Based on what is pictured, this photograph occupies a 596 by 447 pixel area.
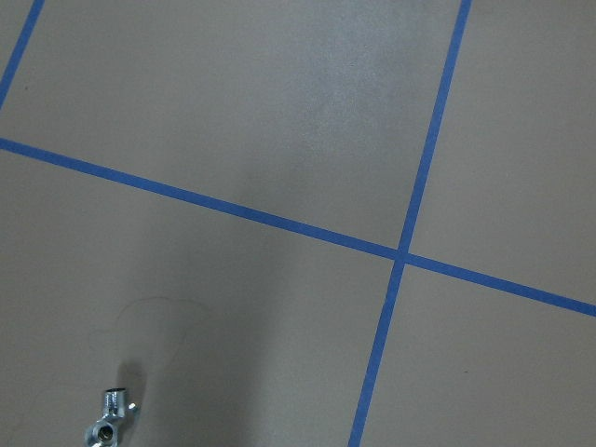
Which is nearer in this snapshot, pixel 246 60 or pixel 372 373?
pixel 372 373

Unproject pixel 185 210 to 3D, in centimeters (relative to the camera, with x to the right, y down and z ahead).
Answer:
(-10.3, -1.0, 39.5)

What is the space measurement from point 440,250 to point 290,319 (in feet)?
0.502

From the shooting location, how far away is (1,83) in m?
0.404

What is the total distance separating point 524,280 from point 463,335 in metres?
0.078

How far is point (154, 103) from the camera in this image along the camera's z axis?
0.406 m

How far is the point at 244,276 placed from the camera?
0.390 meters

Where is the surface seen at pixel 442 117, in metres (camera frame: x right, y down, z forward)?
(0.140, -0.101, 0.416)

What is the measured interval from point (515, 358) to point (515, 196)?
15.0 centimetres

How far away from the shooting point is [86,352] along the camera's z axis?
1.235 feet

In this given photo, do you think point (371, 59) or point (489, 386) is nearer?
point (489, 386)

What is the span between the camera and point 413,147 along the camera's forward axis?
41.1 centimetres

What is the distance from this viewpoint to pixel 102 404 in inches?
14.62

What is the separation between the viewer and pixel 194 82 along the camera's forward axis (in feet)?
1.346

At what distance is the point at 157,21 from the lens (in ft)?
1.366

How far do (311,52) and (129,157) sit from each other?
0.200 m

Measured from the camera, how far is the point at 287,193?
1.315 feet

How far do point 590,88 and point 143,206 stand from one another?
0.449 meters

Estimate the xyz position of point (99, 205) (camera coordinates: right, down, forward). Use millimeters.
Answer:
(-182, -15, 393)

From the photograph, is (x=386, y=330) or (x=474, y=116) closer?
(x=386, y=330)

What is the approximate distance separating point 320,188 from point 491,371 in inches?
8.91
